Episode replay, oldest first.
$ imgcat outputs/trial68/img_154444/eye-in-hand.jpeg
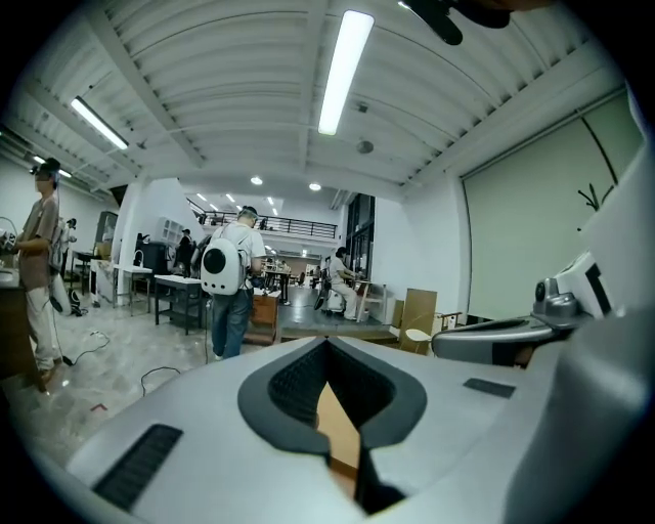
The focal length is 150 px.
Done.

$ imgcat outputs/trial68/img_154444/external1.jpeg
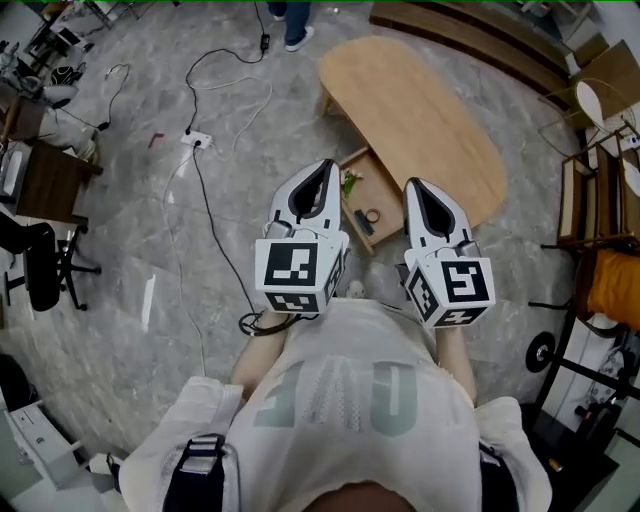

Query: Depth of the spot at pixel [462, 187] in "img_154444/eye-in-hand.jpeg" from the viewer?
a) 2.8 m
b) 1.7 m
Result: b) 1.7 m
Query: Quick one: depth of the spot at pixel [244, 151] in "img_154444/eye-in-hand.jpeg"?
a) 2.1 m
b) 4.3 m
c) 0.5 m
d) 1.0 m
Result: a) 2.1 m
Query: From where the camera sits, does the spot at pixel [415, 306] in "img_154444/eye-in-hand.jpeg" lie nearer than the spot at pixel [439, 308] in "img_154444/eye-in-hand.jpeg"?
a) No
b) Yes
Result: a) No
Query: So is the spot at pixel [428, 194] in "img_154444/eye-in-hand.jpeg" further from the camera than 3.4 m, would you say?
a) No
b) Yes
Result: a) No
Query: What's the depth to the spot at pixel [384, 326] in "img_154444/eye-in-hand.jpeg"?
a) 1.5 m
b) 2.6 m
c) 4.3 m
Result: b) 2.6 m
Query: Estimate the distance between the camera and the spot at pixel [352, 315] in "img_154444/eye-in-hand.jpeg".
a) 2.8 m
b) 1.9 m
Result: a) 2.8 m
